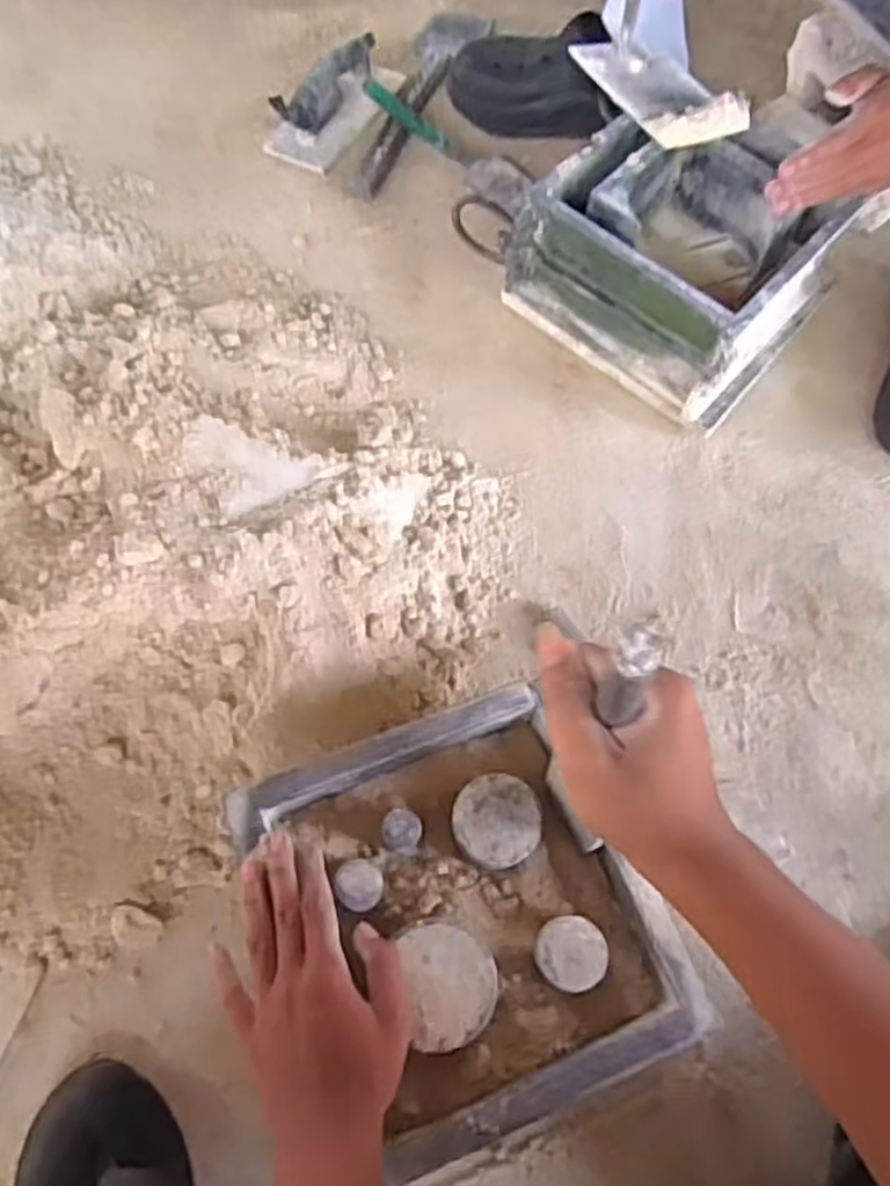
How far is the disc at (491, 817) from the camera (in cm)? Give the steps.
Opposite edges: (496, 773), (496, 872)
Actual size: about 6.6 cm
Size in the image = 872 - 773 = 99 px
Focal length: about 860 px
Distance = focal length * actual size / size in the image = 860 * 6.6 / 99 = 57.3 cm
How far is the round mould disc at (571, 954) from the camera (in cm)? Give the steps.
Opposite edges: (571, 914), (571, 994)
Actual size: about 5.1 cm
Size in the image = 994 - 914 = 80 px
Distance = focal length * actual size / size in the image = 860 * 5.1 / 80 = 54.8 cm
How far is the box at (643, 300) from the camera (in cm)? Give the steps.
Opposite edges: (533, 185), (788, 343)
Actual size: about 28.3 cm
Size in the image = sqrt((788 - 533)^2 + (343 - 185)^2) = 300 px
Distance = focal length * actual size / size in the image = 860 * 28.3 / 300 = 81.1 cm
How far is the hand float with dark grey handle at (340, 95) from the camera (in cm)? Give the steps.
Opposite edges: (270, 157), (386, 69)
Actual size: about 16.3 cm
Size in the image = sqrt((386 - 270)^2 + (157 - 69)^2) = 146 px
Distance = focal length * actual size / size in the image = 860 * 16.3 / 146 = 96.0 cm
